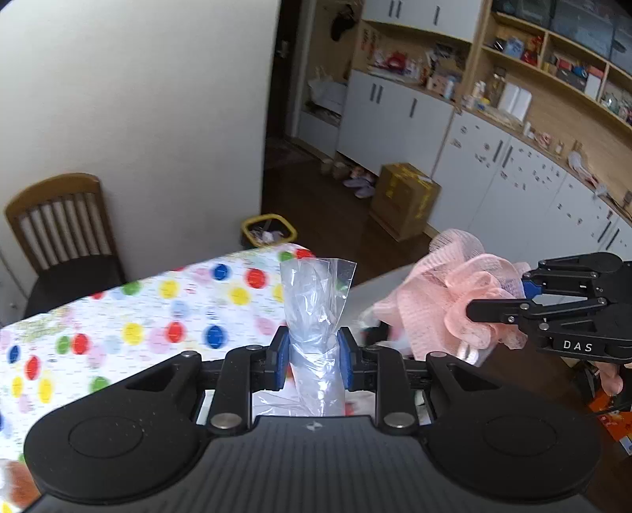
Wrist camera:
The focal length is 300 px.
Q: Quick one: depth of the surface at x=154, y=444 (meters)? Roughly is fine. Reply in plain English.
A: The surface at x=154, y=444 is at a depth of 0.04 meters.
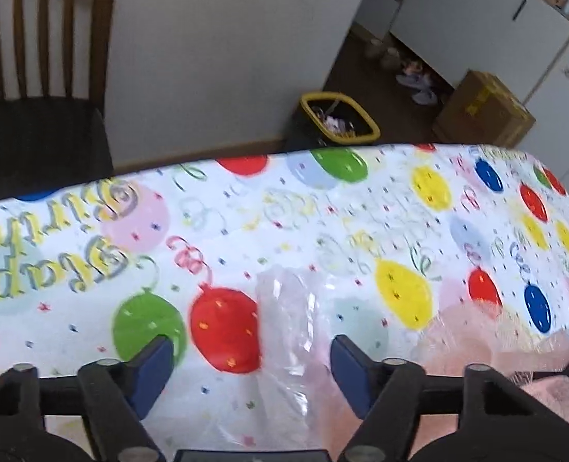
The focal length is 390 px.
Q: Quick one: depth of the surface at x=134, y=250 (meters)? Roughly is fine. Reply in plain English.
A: The surface at x=134, y=250 is at a depth of 0.19 meters.
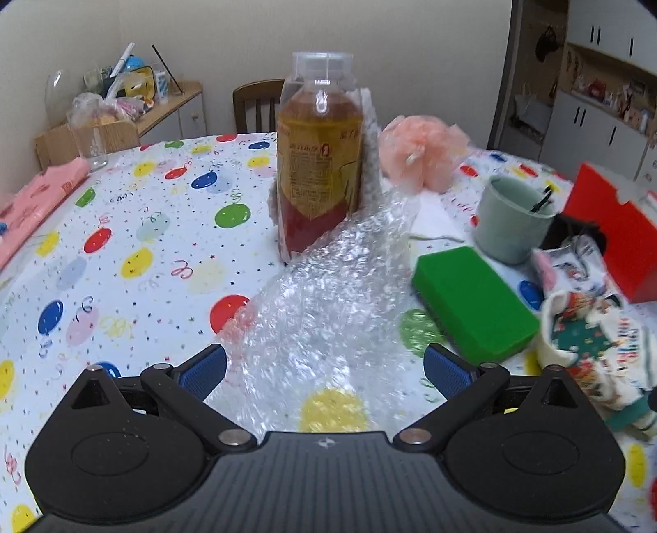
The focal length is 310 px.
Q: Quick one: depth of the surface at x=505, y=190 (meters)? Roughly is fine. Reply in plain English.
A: The surface at x=505, y=190 is at a depth of 0.30 meters.
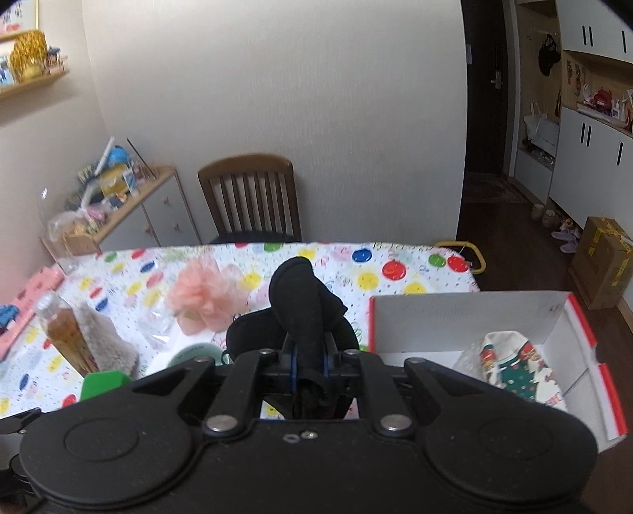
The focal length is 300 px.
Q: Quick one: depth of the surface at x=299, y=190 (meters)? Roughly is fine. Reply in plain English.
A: The surface at x=299, y=190 is at a depth of 1.20 meters.
